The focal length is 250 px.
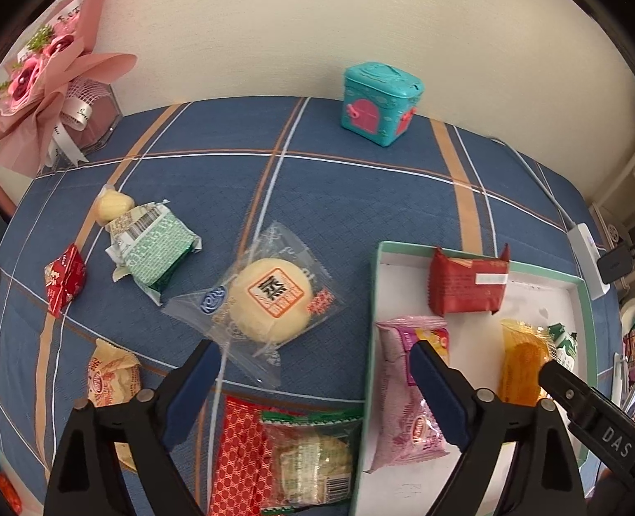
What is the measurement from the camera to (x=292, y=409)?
151 millimetres

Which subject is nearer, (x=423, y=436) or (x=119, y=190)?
(x=423, y=436)

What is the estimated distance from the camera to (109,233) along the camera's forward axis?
209 mm

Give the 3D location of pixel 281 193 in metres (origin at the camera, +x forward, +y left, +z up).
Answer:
(0.231, 0.034, 0.061)

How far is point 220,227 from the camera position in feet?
0.697

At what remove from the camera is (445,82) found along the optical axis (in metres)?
0.272

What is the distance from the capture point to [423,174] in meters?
0.255

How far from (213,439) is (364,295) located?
0.158 meters

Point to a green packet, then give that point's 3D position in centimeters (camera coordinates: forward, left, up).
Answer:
[156,246], at (17.2, 12.8, 1.1)

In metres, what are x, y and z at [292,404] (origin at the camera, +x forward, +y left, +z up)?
(0.152, 0.017, -0.100)

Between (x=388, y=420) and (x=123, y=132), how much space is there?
21.01 inches

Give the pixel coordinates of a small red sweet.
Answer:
(65, 276)

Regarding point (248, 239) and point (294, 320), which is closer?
point (294, 320)

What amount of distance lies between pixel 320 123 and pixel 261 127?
2.94 inches

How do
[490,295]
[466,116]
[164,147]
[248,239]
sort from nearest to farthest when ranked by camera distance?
[490,295] → [248,239] → [164,147] → [466,116]

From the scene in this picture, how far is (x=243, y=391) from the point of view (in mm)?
155

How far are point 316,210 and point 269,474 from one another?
213mm

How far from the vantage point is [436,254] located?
0.171m

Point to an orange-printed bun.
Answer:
(271, 303)

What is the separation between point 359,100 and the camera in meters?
0.243
